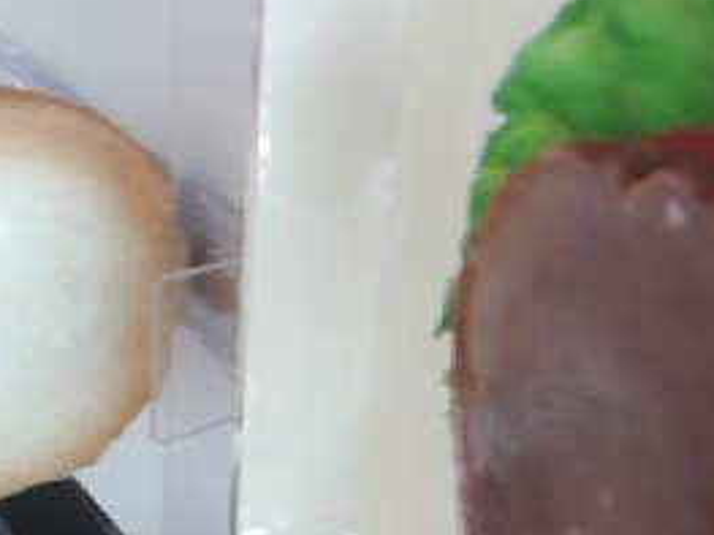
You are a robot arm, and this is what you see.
Question: whats closer to the camera the spot at x=291, y=441 or the spot at x=329, y=33
Answer: The spot at x=329, y=33.

Question: the depth at the spot at x=642, y=80? Measure in cm.
Answer: 16.3 cm.

Question: distance camera the spot at x=251, y=487
Measure in cm.
Answer: 28.1 cm.

Question: By how much does the camera's distance to the spot at x=145, y=335 exceed its distance to the spot at x=495, y=145? Measure in cm.
Answer: 13.8 cm.

